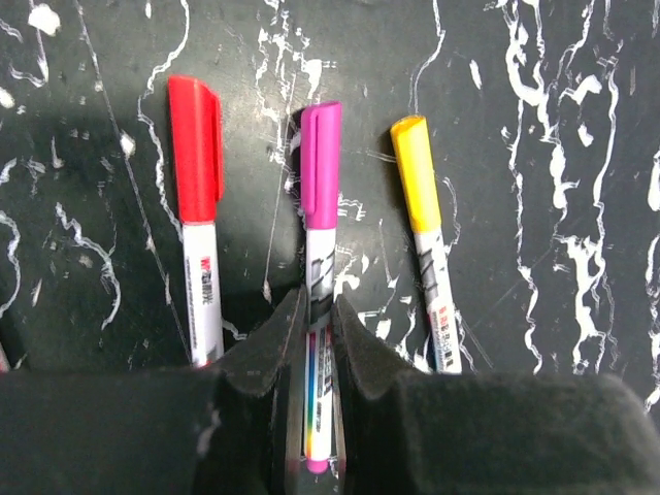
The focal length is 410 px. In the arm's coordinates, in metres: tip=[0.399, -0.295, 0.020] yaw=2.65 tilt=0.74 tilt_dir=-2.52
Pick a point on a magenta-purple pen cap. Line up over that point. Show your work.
Magenta-purple pen cap: pixel (322, 119)
Going straight down, the gripper lands at: (317, 301)
Gap right in the image: about -0.004 m
Gap up in the image: about 0.063 m
Image right, in the arm's axes = (cos(yaw), sin(yaw)) = (cos(2.65), sin(2.65)) = (-0.882, 0.472)
Image up, in the arm's axes = (-sin(yaw), cos(yaw)) = (-0.472, -0.882)
Move = gap right * image right + gap up * image up = -0.004 * (-0.882, 0.472) + 0.063 * (-0.472, -0.882) = (-0.026, -0.057) m
Goal = tip + move = (0.399, -0.295) + (-0.026, -0.057) = (0.373, -0.352) m
Length of the move = sqrt((-0.026)^2 + (-0.057)^2) = 0.063 m
Lined up already (within 0.02 m)? 0.063 >= 0.02, so no
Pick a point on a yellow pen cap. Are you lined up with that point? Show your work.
Yellow pen cap: pixel (408, 133)
Going straight down, the gripper lands at: (317, 301)
Gap right in the image: about 0.029 m
Gap up in the image: about 0.060 m
Image right, in the arm's axes = (cos(yaw), sin(yaw)) = (cos(2.65), sin(2.65)) = (-0.882, 0.472)
Image up, in the arm's axes = (-sin(yaw), cos(yaw)) = (-0.472, -0.882)
Move = gap right * image right + gap up * image up = 0.029 * (-0.882, 0.472) + 0.060 * (-0.472, -0.882) = (-0.054, -0.039) m
Goal = tip + move = (0.399, -0.295) + (-0.054, -0.039) = (0.345, -0.334) m
Length of the move = sqrt((-0.054)^2 + (-0.039)^2) = 0.067 m
Lined up (within 0.02 m)? 0.067 >= 0.02, so no
